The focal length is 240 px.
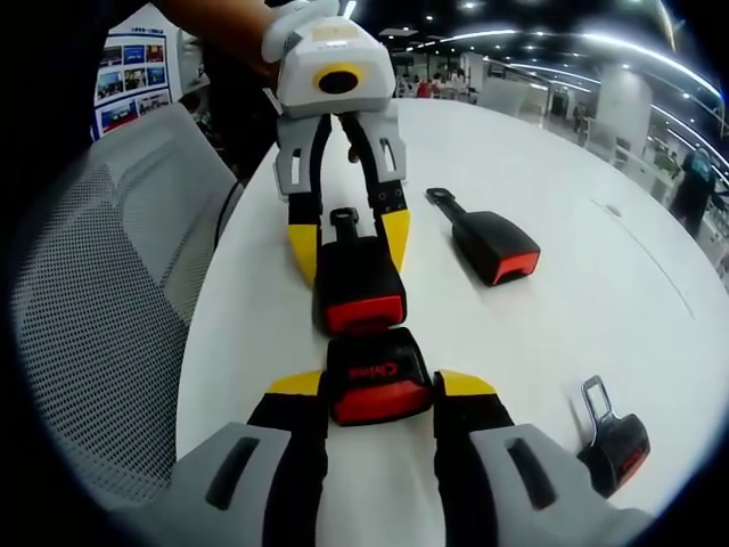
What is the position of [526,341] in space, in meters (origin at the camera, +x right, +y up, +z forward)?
(0.113, -0.052, 0.146)

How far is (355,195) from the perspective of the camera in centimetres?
30.7

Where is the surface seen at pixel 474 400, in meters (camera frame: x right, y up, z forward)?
(0.039, -0.050, 0.078)

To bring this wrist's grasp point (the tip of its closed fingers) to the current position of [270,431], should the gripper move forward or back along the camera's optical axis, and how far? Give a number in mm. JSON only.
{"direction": "back", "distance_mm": 67}

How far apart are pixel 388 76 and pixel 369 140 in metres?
0.054

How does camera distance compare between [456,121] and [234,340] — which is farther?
[456,121]

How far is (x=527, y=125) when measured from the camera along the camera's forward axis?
796 mm

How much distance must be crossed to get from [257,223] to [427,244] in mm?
202

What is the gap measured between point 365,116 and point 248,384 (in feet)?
0.671

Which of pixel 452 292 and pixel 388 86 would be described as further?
pixel 452 292

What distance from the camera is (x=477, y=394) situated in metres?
0.081

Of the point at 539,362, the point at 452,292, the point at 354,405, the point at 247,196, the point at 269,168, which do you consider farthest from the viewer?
the point at 269,168

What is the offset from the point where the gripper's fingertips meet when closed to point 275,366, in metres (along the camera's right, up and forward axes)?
(-0.069, -0.002, 0.017)

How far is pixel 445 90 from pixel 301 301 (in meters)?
5.587

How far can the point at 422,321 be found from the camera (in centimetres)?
16.6

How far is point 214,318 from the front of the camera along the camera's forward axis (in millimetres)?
170

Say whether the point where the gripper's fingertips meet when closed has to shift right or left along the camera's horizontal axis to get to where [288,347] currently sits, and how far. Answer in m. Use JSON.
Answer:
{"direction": "left", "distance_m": 0.062}

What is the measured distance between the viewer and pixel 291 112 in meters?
0.129

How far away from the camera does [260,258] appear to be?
22.3 centimetres

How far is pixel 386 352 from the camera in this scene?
0.119 metres

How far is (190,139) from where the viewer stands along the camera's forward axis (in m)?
0.236

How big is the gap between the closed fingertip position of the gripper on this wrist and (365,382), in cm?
2.3

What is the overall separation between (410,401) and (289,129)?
0.188m

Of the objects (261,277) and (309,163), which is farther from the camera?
(261,277)

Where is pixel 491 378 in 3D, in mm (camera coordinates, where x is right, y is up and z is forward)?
(76, -69, 130)

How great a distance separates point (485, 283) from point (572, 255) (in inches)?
5.56

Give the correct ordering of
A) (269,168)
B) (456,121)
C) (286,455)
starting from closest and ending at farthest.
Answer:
(286,455) < (269,168) < (456,121)
